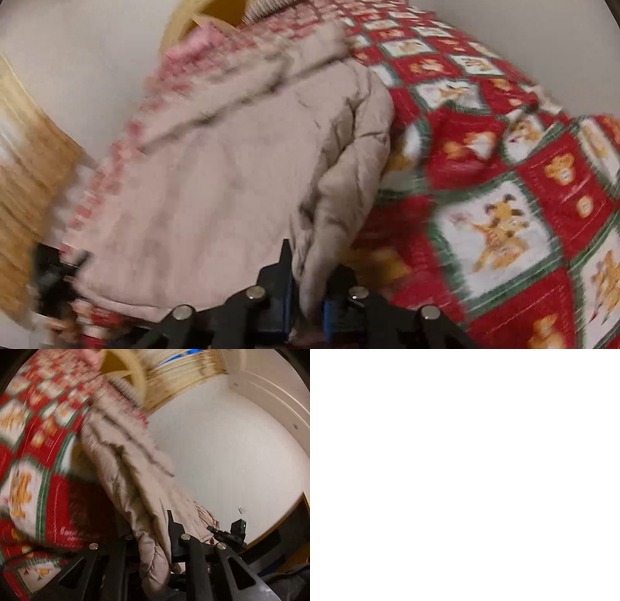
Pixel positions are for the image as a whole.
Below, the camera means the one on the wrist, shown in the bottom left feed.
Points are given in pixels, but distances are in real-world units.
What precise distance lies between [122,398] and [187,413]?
1.353 metres

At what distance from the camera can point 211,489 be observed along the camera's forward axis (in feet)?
5.073

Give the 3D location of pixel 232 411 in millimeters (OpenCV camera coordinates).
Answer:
(1425, -1305, 1636)

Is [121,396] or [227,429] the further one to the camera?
[227,429]

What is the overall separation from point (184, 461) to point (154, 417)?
37.38 inches

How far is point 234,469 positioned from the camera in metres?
1.455

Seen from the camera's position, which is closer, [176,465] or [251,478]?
[251,478]

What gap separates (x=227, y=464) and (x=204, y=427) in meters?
0.760

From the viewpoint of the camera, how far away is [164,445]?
6.846ft

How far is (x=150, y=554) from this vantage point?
7.3 cm

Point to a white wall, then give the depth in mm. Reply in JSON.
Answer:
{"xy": [222, 450], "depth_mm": 1585}

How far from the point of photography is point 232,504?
137.9cm

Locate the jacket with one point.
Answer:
(136,469)

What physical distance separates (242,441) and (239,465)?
0.426m

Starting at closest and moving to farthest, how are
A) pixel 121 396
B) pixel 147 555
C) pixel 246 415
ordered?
pixel 147 555
pixel 121 396
pixel 246 415

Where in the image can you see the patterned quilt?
(29,457)

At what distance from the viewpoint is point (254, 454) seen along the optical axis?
1.364 metres

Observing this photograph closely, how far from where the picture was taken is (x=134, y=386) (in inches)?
52.20

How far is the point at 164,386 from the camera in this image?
1440 millimetres

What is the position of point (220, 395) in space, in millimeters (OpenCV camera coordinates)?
(1371, -1834, 1795)
